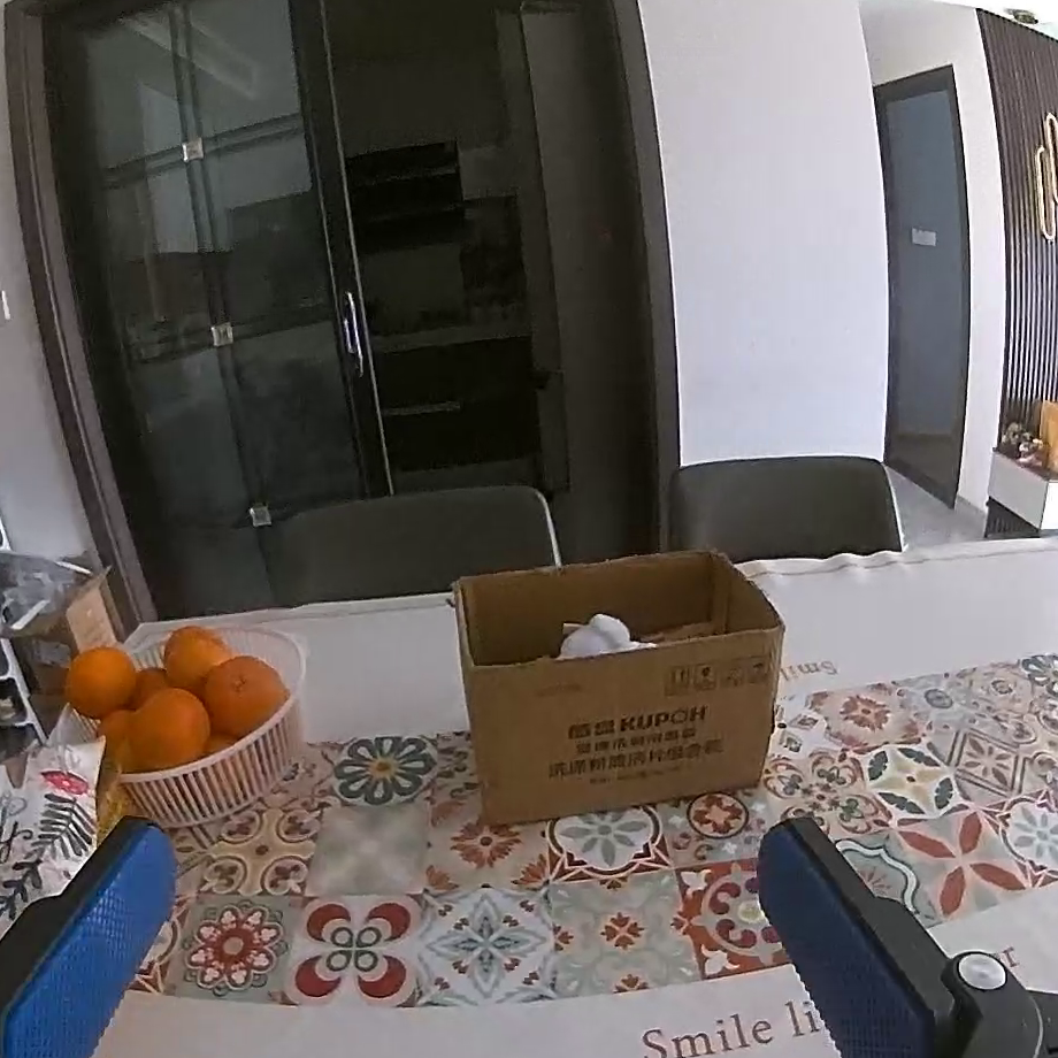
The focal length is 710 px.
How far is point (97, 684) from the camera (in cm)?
61.1
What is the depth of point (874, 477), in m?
0.907
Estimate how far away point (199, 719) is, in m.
0.550
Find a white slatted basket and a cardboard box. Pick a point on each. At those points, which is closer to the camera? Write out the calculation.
White slatted basket: pixel (201, 792), depth: about 55.2 cm
Cardboard box: pixel (675, 720), depth: about 49.3 cm
Comparison: 49.3 < 55.2
Answer: cardboard box
